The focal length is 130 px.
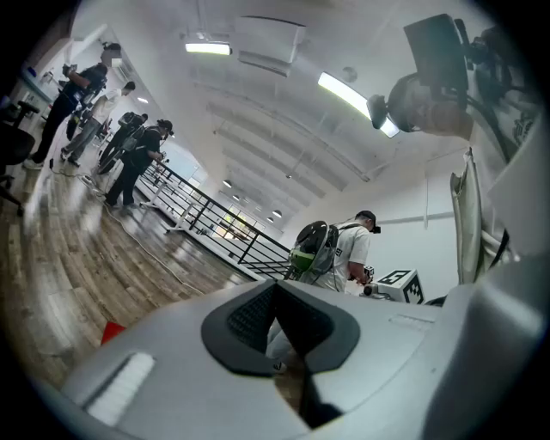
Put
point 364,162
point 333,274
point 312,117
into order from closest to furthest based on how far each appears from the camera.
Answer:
point 333,274, point 312,117, point 364,162

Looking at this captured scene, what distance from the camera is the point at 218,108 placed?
3.252 metres

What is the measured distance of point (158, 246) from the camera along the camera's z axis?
145.4 cm

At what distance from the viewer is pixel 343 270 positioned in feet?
2.805

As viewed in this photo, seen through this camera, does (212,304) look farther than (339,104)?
No

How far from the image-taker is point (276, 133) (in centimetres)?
341.4

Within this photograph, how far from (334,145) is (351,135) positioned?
1.670 ft

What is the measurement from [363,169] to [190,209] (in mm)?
4112

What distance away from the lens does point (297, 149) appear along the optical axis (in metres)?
3.601

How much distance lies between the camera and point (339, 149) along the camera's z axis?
8.971 feet

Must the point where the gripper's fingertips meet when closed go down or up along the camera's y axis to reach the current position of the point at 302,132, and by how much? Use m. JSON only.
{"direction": "up", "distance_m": 2.068}

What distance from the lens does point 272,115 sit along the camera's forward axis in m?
2.567

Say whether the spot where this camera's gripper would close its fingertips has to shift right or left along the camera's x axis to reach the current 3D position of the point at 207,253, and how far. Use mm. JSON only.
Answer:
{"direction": "left", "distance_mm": 1434}

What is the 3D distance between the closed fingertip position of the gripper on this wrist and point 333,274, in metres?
0.911

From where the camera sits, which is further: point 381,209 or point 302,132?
point 302,132

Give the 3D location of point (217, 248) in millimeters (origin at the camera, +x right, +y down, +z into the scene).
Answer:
(-1320, 731, 2867)

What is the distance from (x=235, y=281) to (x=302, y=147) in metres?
3.742

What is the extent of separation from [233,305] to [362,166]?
3.740 m

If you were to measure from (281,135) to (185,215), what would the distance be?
10.704 ft

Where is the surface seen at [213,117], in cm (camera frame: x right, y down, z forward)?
(-207.4, -345.7, 355.9)

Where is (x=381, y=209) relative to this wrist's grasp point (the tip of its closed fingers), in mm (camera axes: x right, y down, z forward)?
(2040, -217, 1960)

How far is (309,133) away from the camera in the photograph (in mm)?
2700

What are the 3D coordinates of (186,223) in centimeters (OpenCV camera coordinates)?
(-212.5, 12.7, 278.9)

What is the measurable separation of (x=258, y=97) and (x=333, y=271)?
3.666 meters

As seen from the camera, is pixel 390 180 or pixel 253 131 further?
pixel 253 131

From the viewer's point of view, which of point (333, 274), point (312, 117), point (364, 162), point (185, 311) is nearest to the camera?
point (185, 311)

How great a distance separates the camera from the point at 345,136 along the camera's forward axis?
2343 mm
